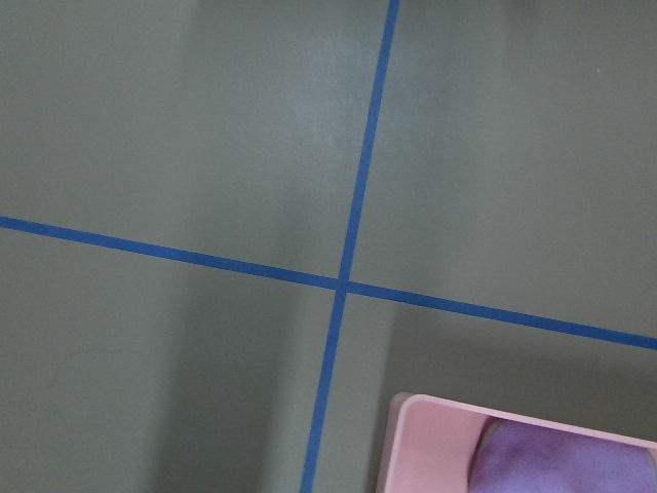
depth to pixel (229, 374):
41 cm
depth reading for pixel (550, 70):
47 cm
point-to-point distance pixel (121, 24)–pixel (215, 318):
31 cm
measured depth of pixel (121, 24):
47 cm
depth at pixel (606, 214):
44 cm
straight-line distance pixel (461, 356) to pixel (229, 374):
20 cm
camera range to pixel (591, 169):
45 cm
